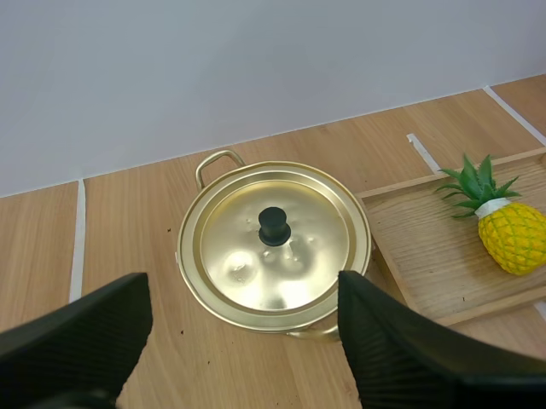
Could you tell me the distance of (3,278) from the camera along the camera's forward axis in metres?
0.367

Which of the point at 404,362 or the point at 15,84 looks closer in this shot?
the point at 404,362

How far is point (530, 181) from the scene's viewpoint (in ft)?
1.313

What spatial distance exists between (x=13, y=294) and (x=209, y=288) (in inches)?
9.63

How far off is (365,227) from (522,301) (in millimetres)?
162

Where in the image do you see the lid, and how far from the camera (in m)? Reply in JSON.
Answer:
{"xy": [299, 231], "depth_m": 0.295}

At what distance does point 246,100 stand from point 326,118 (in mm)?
128

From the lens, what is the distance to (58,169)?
1.394 feet

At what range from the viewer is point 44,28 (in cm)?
29.9

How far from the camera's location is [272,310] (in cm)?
26.2

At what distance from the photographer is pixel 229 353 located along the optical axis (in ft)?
1.019

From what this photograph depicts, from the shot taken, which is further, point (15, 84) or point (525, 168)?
point (525, 168)

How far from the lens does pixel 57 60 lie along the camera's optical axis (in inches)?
12.70

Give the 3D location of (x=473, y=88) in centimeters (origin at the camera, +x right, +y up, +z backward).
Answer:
(30.7, 17.6, -51.8)

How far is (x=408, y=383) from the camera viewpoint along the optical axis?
2.53 inches

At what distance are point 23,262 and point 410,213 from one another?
1.467 feet

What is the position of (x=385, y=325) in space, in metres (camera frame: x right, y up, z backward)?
(0.024, -0.028, -0.075)

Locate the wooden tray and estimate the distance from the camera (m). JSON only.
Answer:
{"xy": [426, 256], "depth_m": 0.349}

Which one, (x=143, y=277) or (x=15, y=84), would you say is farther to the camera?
(x=15, y=84)
